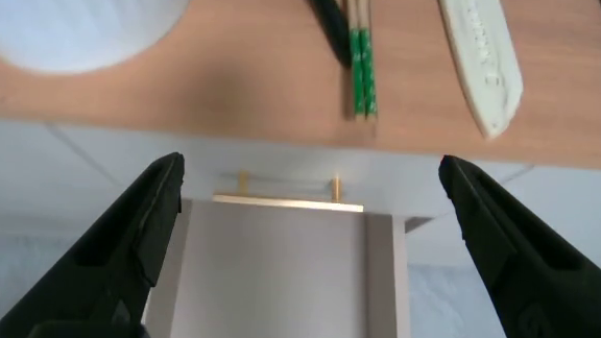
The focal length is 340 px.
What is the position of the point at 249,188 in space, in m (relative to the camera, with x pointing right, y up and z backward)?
(-0.057, -0.022, -0.378)

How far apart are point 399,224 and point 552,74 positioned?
28.4 centimetres

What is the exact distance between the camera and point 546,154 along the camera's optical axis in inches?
10.79

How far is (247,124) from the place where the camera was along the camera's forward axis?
246mm

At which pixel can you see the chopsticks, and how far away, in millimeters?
[361, 49], 270 millimeters

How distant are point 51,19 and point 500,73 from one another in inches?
12.59

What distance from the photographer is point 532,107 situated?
0.941 ft

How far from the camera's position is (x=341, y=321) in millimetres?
580

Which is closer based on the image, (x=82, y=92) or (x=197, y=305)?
(x=82, y=92)

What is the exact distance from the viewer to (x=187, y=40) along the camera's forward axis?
0.860 feet

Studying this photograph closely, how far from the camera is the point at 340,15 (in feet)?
0.902

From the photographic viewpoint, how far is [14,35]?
193mm

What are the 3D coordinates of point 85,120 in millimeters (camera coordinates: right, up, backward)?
(-152, 34, -232)

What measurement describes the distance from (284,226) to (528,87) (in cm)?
42.2

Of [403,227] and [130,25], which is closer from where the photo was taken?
[130,25]

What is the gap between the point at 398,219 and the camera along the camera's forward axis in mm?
519

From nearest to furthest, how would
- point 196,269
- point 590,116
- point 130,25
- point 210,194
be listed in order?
1. point 130,25
2. point 590,116
3. point 210,194
4. point 196,269

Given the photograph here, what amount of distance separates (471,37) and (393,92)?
0.087 m
